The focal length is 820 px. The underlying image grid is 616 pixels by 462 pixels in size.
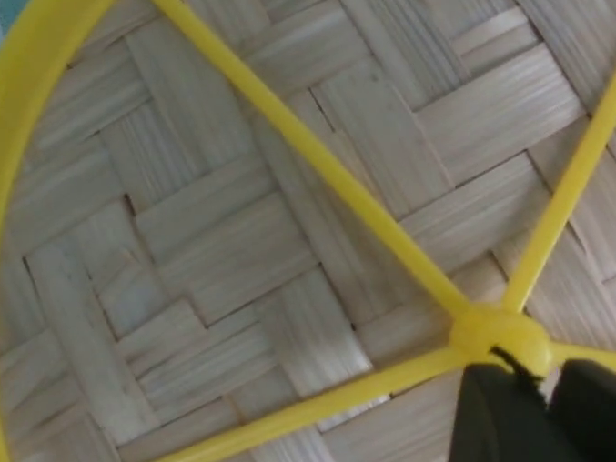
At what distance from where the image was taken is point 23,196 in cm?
16.2

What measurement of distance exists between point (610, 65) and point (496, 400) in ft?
0.28

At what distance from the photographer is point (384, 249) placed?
157 millimetres

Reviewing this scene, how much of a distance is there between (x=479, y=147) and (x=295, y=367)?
0.05 meters

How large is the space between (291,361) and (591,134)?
0.07 m

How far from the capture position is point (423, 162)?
0.16 m

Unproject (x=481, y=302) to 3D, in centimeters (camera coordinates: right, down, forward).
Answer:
(3.2, 1.3, 15.7)

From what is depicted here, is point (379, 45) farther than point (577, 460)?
Yes

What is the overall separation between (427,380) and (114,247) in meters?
0.07

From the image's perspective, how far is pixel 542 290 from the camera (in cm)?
16.0

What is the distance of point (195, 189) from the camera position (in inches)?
6.19

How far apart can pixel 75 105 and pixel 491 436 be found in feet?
0.35

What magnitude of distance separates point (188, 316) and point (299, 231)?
0.03 meters

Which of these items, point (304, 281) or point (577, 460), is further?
point (304, 281)

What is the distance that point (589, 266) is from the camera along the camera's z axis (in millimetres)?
163

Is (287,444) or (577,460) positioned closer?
(577,460)

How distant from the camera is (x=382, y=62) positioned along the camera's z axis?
15.9 cm

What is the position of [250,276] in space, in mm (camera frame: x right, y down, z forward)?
(-11, 9, 157)

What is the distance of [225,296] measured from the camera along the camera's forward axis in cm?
15.7

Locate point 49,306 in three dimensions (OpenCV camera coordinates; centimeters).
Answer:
(-5.2, 1.5, 16.2)

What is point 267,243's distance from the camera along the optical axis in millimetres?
156
